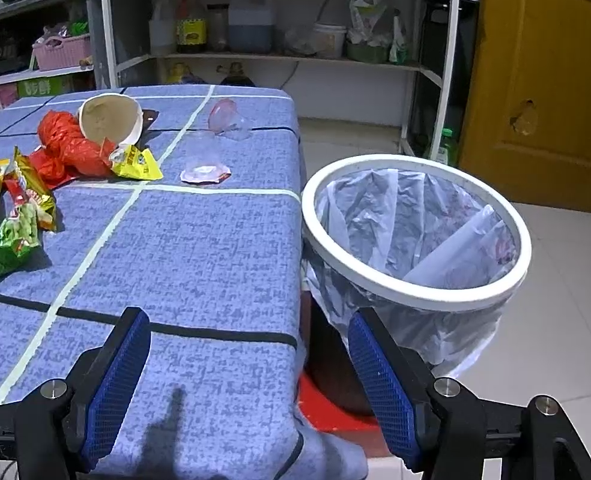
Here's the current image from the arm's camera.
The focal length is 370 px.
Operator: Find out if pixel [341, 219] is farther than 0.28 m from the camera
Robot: yes
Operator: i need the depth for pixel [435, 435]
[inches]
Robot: 2.6
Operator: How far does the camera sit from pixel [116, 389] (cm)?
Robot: 8.0
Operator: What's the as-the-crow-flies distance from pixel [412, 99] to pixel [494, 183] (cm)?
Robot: 45.7
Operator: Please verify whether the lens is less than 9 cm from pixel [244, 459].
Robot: no
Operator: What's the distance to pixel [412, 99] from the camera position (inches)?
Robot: 52.5
